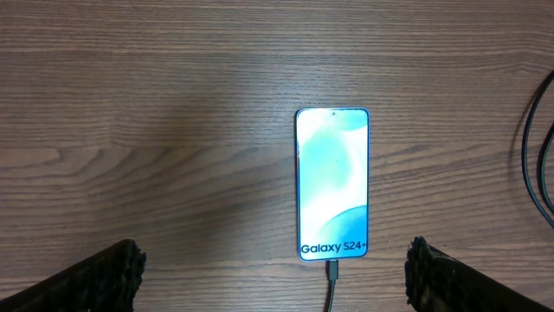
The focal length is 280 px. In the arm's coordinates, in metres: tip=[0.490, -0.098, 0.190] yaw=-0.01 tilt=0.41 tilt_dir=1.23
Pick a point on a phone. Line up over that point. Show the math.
Phone: at (332, 184)
Going straight down, the gripper lands at: (250, 176)
Gap right in the picture ≈ 0.084 m
Gap up in the picture ≈ -0.007 m
Picture right, in the arm's axes = (cos(yaw), sin(yaw)) = (cos(-0.01), sin(-0.01)) = (1.000, -0.010)
Picture up, in the arm's axes = (-sin(yaw), cos(yaw)) = (0.010, 1.000)
Move = gap right × picture right + gap up × picture up = 0.084 × (1.000, -0.010) + (-0.007) × (0.010, 1.000) = (0.084, -0.008) m
Goal = tip + move = (0.490, -0.098) + (0.084, -0.008) = (0.574, -0.106) m
Length of the move = √(0.084² + (-0.008)²) = 0.084 m
Lined up before the move (within 0.02 m)? 0.084 ≥ 0.02, so no
